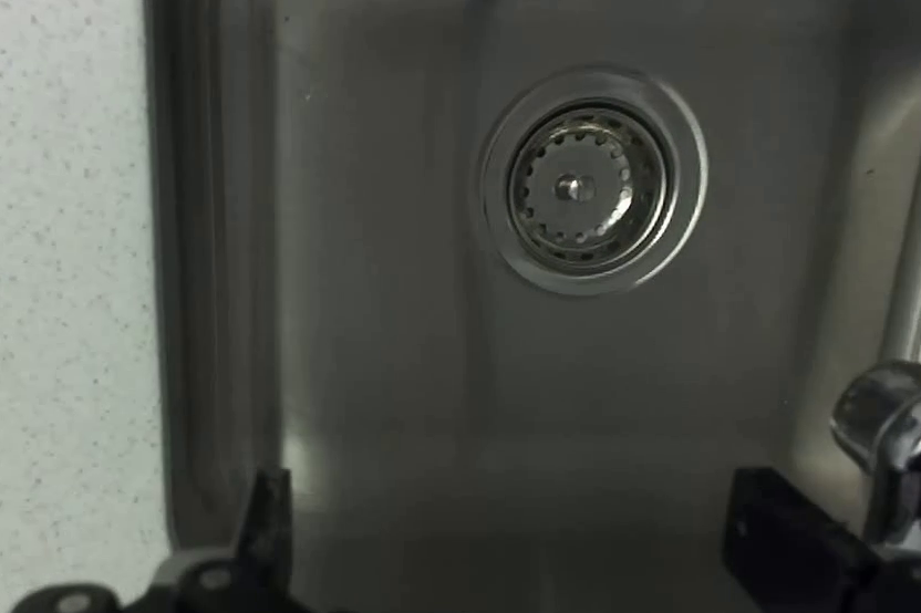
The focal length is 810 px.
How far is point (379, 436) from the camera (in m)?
0.453
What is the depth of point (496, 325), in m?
0.441
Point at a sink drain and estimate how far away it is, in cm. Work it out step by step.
Location: (593, 155)
Edge pixels: (570, 293), (614, 71)
Size in pixels = √((614 − 570)² + (293 − 71)²) = 226 px
True size ≈ 11.2 cm
Distance = focal length × true size / size in pixels = 810 × 11.2 / 226 = 40.1 cm
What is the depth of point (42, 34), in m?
0.256
